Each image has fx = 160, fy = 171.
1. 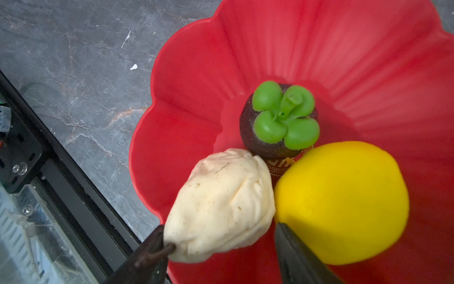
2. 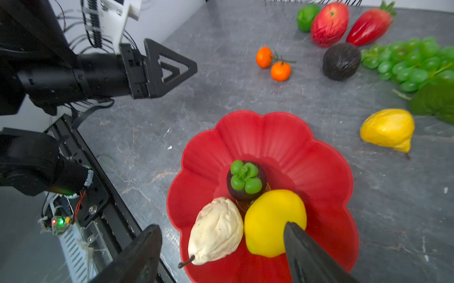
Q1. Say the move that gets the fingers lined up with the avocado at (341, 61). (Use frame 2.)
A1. 22 cm to the right and 8 cm up in the gripper frame.

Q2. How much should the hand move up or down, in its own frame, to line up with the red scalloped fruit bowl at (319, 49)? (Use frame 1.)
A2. The red scalloped fruit bowl at (319, 49) is 9 cm up.

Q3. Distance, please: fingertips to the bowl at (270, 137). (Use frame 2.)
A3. It measures 21 cm.

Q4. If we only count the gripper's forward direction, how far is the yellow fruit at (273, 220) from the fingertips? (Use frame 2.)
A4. Approximately 7 cm.

